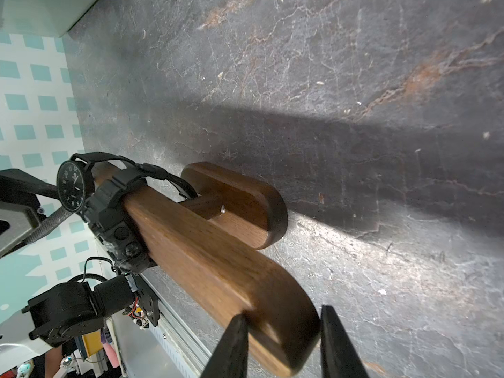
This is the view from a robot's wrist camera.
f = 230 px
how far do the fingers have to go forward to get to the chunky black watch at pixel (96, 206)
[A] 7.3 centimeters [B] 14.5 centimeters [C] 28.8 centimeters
[A]
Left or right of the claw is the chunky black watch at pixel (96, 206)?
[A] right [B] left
[B]
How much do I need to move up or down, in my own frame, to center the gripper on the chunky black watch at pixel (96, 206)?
1.5 centimeters up
